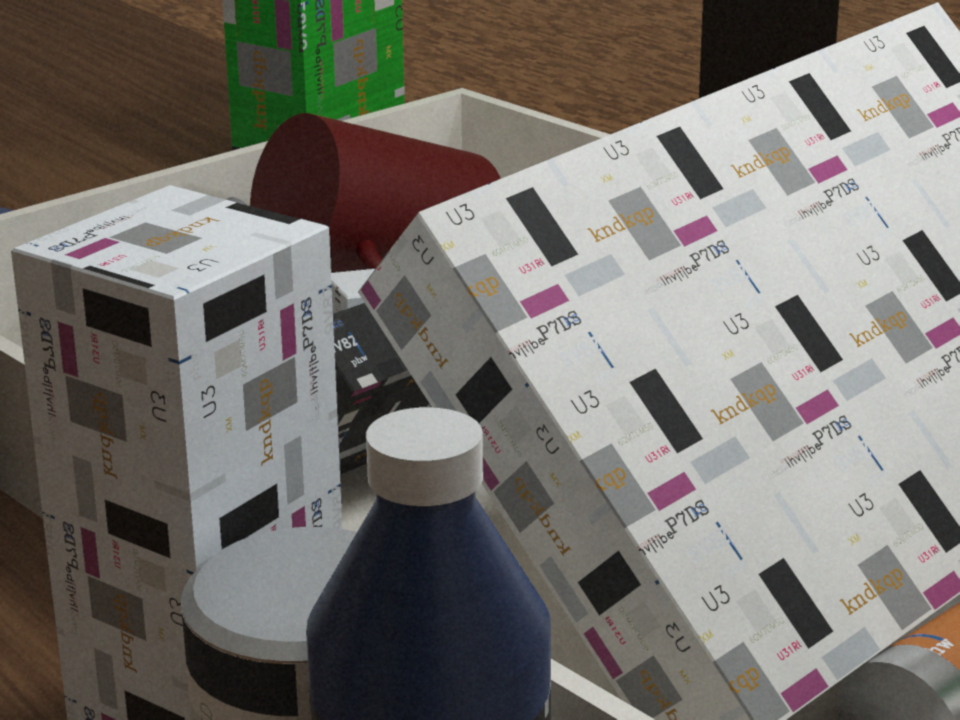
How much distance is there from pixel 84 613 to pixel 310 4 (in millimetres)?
577

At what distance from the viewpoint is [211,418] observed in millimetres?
583

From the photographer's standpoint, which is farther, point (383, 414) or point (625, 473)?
point (383, 414)

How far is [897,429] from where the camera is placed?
0.700 metres

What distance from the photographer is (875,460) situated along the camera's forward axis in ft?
2.259

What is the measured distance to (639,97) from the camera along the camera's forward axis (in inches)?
159.67

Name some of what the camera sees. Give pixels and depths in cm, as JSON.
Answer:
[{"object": "bottle", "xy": [428, 592], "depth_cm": 48.7}]

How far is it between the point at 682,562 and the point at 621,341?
82mm

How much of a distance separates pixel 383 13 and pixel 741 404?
59.1 centimetres

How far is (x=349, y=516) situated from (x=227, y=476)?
0.776ft

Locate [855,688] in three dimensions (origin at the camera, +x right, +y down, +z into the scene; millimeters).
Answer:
(128, 112, 649)

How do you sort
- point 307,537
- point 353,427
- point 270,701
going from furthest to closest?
1. point 353,427
2. point 307,537
3. point 270,701

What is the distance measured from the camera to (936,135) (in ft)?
2.582

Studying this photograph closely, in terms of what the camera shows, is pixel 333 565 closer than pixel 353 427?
Yes

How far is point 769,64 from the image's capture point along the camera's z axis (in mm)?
3401

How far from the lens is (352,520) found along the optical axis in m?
0.827

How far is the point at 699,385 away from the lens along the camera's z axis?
2.195 feet

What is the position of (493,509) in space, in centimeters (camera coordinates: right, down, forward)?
(0.6, 6.5, 83.4)
